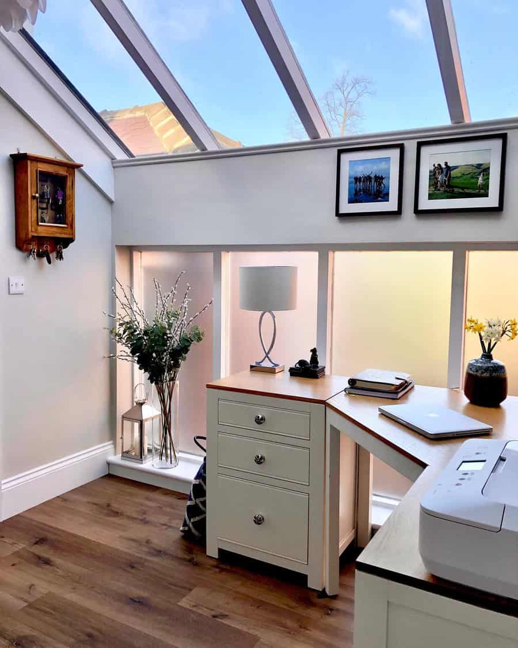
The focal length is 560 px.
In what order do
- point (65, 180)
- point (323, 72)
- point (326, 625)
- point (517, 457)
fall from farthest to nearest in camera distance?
point (65, 180), point (323, 72), point (326, 625), point (517, 457)

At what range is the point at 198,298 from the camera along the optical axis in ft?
11.5

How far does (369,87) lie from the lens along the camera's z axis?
2.54 metres

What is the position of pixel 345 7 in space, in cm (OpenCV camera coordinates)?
(35, -129, 231)

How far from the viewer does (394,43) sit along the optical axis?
236 cm

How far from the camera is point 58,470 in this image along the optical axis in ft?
10.9

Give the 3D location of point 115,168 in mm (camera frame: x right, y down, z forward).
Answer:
(-900, -974, 3539)

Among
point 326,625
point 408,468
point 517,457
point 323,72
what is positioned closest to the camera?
point 517,457

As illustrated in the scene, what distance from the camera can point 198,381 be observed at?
3.54 meters

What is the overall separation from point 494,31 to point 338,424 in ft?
5.42

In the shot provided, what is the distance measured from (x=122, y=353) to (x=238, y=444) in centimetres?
142

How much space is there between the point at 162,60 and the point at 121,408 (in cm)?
212

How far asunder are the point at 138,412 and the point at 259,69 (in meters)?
2.07

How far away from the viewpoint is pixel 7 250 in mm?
2963

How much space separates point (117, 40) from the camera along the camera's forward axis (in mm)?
2824

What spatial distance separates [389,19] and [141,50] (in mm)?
1208

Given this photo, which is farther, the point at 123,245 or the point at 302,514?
the point at 123,245

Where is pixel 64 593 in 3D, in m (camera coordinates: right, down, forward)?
(-0.81, 1.12, 2.34)

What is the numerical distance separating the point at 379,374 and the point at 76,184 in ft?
6.89

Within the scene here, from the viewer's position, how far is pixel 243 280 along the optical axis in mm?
2754

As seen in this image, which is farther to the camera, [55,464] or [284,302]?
[55,464]

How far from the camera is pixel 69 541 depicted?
9.12 feet

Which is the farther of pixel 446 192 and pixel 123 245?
pixel 123 245
